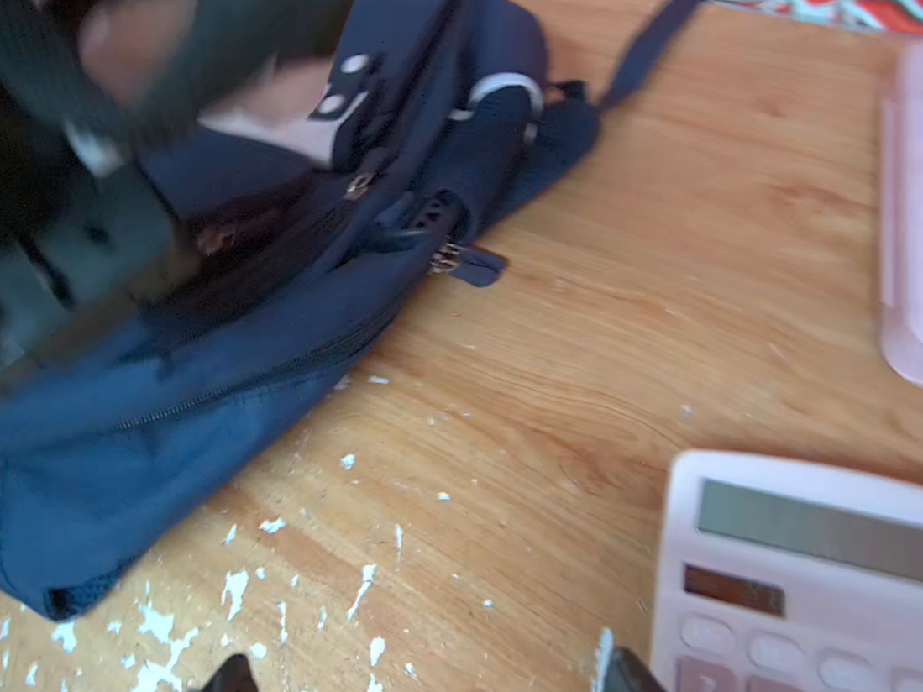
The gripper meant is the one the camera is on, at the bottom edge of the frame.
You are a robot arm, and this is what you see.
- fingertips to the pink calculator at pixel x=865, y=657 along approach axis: 6.3 centimetres.
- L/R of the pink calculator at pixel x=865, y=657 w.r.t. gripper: Right.
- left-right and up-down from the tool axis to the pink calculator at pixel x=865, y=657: Right: 14.8 centimetres, down: 8.2 centimetres.
